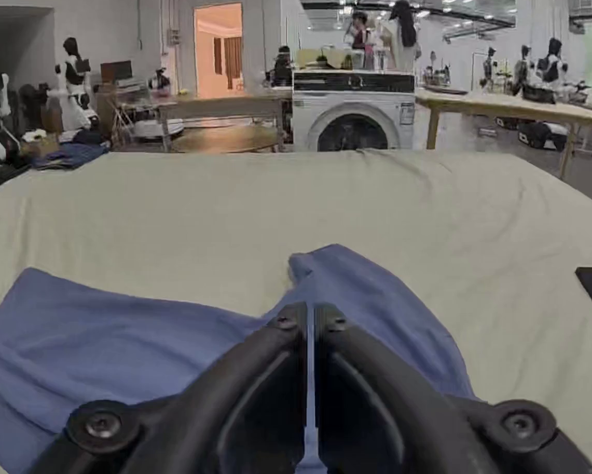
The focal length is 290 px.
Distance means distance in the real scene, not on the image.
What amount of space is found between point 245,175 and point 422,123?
3.285 feet

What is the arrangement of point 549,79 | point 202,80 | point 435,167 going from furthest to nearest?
1. point 202,80
2. point 549,79
3. point 435,167

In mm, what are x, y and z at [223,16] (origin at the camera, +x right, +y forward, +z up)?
(-1730, 5185, 4822)

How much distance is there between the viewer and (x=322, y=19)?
21.528 feet

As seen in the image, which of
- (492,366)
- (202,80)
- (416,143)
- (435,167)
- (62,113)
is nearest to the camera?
(492,366)

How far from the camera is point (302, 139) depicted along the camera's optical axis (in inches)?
53.31

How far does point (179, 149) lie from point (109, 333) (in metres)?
1.517

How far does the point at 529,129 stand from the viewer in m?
2.930

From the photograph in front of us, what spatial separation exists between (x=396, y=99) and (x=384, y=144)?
23.1cm

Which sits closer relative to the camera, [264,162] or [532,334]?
[532,334]

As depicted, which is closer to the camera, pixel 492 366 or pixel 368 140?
pixel 492 366

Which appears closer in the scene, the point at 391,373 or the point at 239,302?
the point at 391,373

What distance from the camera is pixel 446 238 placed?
48.1cm

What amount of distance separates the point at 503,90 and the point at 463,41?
2134 mm

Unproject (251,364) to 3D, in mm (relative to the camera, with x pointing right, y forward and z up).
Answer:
(-13, 84, -39)

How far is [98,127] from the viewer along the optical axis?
9.956 ft

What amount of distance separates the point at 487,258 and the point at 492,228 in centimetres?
10.9

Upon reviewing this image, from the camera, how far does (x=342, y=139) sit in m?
1.358

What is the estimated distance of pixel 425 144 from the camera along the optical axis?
53.00 inches

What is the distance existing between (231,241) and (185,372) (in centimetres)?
26.4

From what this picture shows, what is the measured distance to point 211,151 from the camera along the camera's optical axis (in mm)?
1574

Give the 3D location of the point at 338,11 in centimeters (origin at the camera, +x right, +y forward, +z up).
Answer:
(113.2, 633.6, 608.3)

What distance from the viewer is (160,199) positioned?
66.6cm
